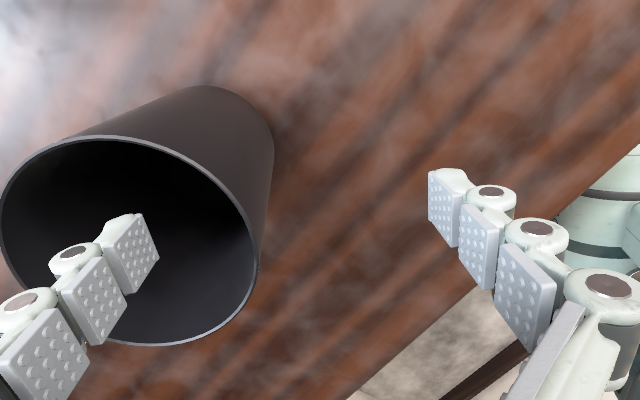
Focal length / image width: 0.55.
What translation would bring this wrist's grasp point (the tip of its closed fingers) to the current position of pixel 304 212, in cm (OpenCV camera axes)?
(0.0, 0.4, 14.7)

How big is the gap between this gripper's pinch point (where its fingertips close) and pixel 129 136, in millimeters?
65

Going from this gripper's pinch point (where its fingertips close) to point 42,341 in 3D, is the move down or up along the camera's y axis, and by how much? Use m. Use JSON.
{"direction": "down", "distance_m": 0.029}

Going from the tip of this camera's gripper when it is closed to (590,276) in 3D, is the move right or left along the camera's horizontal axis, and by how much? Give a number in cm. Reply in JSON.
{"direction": "right", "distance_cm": 7.2}

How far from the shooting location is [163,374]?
0.371 meters

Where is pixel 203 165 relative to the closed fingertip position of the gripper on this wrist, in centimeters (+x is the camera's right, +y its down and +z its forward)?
(-2.9, -1.9, -2.0)

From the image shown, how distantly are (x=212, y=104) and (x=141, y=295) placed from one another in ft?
0.359

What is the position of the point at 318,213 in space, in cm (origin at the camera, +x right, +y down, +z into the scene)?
(-0.1, 1.1, 29.7)

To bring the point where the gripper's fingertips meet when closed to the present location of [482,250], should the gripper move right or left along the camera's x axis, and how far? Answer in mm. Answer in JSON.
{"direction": "right", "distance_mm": 61}

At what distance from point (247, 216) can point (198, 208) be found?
15.3cm

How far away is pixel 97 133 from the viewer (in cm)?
12.3

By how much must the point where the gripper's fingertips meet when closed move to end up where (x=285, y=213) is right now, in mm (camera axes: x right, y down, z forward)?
(-16, 5, 146)

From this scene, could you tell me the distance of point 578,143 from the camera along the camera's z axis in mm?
281

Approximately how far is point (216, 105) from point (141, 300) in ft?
0.366

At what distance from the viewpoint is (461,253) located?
0.397 feet

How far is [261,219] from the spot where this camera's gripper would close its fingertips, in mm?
19

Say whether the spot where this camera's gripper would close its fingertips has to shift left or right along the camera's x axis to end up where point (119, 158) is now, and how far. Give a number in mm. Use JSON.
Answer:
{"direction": "left", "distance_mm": 111}

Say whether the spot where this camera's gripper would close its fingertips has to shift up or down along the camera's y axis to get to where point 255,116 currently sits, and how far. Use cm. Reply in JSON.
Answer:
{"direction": "up", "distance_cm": 6.2}

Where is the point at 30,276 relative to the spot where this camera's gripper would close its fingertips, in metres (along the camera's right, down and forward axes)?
(-0.109, 0.026, 0.000)

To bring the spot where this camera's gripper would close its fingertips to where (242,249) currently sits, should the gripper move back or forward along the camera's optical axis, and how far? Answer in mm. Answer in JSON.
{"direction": "forward", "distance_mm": 59}
